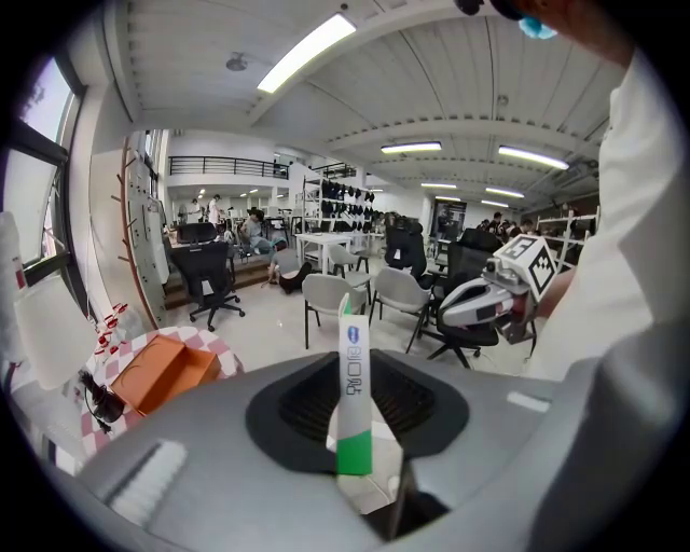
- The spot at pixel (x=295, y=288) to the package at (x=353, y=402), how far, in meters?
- approx. 2.40 m
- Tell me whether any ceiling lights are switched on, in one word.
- Yes
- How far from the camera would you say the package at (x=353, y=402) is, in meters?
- approx. 0.10 m
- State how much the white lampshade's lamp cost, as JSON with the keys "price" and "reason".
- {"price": null, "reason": "The photo doesn't show what the lamp cost, so I can't tell."}
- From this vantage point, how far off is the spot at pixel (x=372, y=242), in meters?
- approx. 5.11 m
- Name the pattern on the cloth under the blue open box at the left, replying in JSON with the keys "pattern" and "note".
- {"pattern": "checkered", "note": "The open box on the cloth is orange, not blue."}
